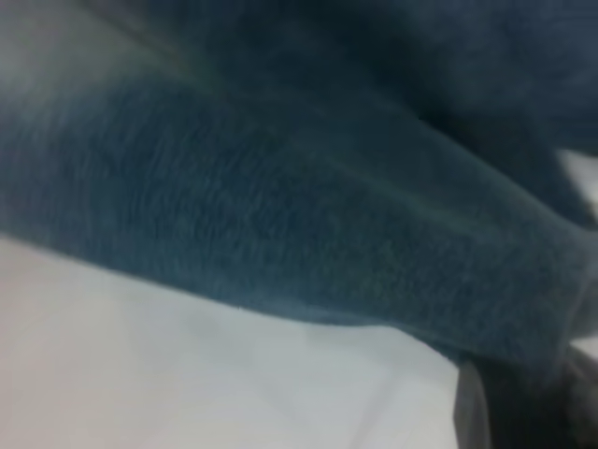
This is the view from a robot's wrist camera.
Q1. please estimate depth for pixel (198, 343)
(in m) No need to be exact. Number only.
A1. 0.29

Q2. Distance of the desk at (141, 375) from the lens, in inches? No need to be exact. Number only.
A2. 12

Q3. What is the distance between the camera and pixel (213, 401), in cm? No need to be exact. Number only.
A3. 29

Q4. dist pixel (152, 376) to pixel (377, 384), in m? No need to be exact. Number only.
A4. 0.12

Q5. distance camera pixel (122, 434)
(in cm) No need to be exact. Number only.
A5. 30

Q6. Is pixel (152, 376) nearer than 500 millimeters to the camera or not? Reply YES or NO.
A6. YES

